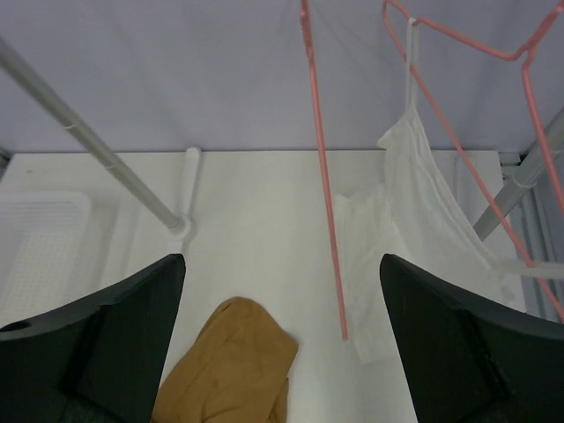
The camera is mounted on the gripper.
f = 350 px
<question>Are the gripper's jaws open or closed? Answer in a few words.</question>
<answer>They are open.</answer>
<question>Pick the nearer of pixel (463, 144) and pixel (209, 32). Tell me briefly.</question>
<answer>Pixel (209, 32), it seems.</answer>
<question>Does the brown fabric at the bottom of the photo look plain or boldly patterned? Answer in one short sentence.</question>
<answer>The brown fabric looks plain, with no bold pattern.</answer>
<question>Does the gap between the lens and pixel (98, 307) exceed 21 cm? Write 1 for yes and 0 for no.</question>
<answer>0</answer>
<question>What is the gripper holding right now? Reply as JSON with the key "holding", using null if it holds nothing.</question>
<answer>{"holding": null}</answer>
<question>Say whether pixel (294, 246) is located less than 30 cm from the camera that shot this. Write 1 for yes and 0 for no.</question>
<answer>0</answer>
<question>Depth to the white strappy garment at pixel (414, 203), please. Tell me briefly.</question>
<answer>Maybe 49.4 cm.</answer>
